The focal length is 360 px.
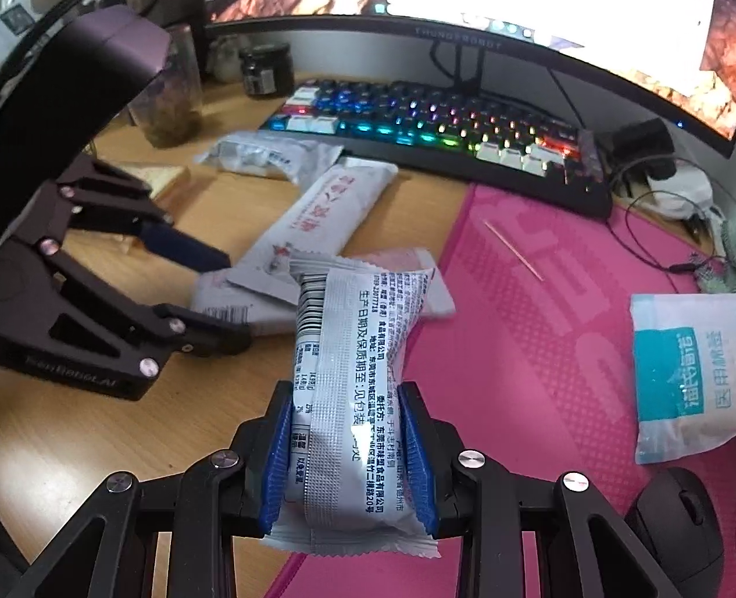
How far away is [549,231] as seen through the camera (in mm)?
230

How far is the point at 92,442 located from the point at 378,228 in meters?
0.214

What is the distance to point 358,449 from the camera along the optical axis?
0.095 m

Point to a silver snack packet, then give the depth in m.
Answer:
(352, 369), 0.108 m

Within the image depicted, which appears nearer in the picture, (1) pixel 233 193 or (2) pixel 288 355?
(2) pixel 288 355

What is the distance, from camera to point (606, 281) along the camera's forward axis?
0.204m

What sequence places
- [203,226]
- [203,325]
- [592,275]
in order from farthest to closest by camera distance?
1. [203,226]
2. [592,275]
3. [203,325]

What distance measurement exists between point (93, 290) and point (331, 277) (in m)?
0.088

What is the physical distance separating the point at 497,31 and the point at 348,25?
130 mm

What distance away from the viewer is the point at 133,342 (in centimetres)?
11.2

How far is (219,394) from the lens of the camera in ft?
0.520

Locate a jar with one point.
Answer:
(168,95)

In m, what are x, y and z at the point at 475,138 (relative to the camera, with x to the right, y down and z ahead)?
(0.088, -0.126, 0.257)

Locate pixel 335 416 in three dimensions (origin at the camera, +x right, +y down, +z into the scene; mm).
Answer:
(-9, 34, 100)

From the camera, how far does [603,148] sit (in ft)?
1.019

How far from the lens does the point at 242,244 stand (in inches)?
8.65

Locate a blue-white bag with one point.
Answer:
(715, 369)

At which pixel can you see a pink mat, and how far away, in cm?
[546, 369], 16.7 cm

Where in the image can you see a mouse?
(680, 531)

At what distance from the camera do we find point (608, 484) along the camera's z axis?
128 mm

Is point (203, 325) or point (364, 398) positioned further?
point (203, 325)

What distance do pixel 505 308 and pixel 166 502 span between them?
0.181 meters
